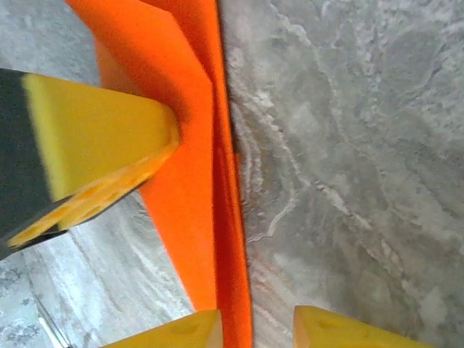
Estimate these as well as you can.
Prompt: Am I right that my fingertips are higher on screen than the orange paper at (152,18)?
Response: no

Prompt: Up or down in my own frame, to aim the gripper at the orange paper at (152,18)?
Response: up

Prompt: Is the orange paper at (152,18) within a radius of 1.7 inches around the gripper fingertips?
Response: no

